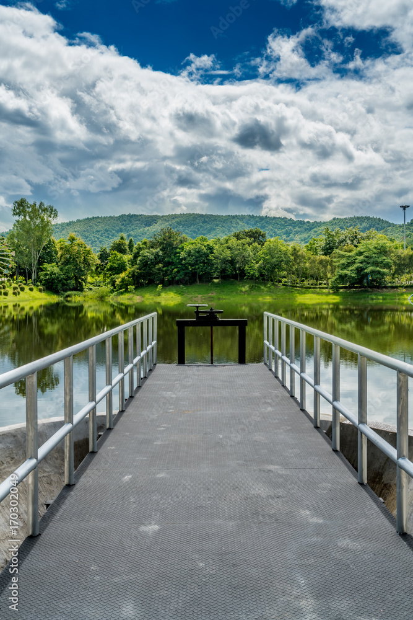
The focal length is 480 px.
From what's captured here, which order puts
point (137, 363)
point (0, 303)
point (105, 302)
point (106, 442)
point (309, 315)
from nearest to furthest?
point (106, 442), point (137, 363), point (309, 315), point (0, 303), point (105, 302)

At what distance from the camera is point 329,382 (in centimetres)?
1477

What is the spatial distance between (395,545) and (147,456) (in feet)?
6.72

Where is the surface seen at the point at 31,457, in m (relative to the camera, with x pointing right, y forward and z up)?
(-0.95, 2.61, -0.80)

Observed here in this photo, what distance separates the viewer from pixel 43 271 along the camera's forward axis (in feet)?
253

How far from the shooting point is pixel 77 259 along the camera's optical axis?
79312 mm

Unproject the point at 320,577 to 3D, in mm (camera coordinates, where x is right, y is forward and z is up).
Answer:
(530, 2236, -1242)

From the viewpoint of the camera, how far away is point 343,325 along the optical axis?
32250 mm

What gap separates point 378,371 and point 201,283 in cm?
6155

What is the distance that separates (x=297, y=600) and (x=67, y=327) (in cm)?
3311

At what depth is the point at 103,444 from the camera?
4254mm

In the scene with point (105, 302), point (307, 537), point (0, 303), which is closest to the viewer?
point (307, 537)

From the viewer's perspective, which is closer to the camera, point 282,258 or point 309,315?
point 309,315

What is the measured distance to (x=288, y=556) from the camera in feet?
7.90

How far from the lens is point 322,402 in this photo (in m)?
12.2

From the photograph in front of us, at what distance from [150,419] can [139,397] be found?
1090 millimetres

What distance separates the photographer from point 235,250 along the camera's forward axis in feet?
253

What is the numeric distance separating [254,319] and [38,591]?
35.6 m

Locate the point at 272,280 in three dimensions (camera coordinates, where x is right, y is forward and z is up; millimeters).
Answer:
(10923, 79312, 4849)

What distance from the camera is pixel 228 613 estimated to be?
6.49ft

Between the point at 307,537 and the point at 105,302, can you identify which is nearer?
the point at 307,537

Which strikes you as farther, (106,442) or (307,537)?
(106,442)

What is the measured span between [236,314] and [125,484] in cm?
3838
